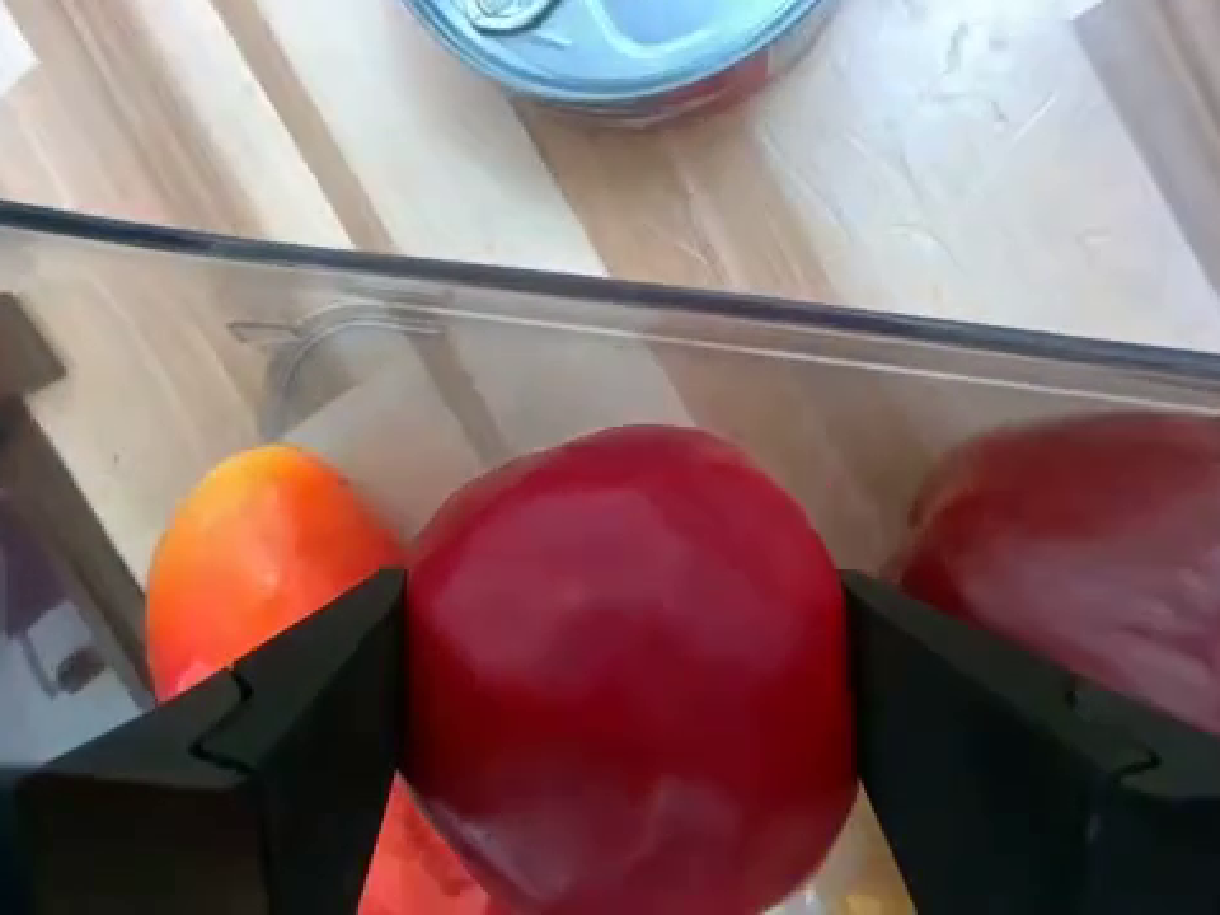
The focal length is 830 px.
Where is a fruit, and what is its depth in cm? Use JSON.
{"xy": [629, 702], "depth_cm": 8.7}
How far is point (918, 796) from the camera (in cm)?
8.2
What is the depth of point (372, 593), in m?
0.095
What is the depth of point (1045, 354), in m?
0.151
